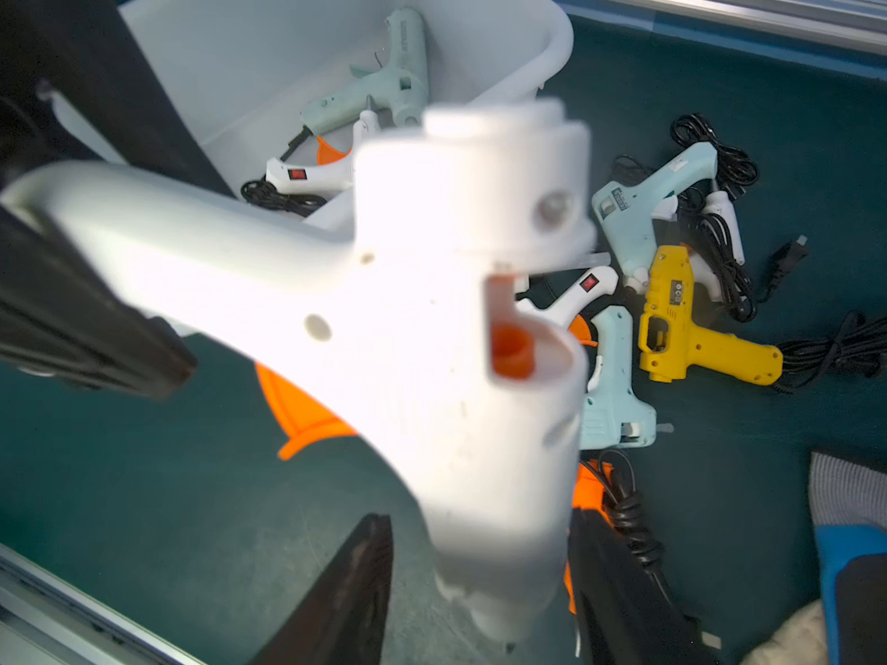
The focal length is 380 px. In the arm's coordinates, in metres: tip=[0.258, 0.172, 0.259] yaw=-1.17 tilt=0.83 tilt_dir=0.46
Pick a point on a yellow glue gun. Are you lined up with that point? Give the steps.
Yellow glue gun: at (684, 344)
Spot straight below the gripper: (490, 497)
Offset right in the picture: about 0.169 m
Offset up in the picture: about 0.116 m
Picture right, in the arm's axes = (cos(yaw), sin(yaw)) = (cos(-1.17), sin(-1.17)) = (0.390, -0.921)
Picture up, in the arm's axes = (-sin(yaw), cos(yaw)) = (0.921, 0.390)
Move = offset right * picture right + offset up * picture up = 0.169 * (0.390, -0.921) + 0.116 * (0.921, 0.390) = (0.173, -0.110) m
New position = tip + move = (0.258, 0.172) + (0.173, -0.110) = (0.431, 0.062) m
Length of the move = sqrt(0.173^2 + (-0.110)^2) = 0.205 m
Lined up (within 0.02 m)? 0.205 >= 0.02, so no
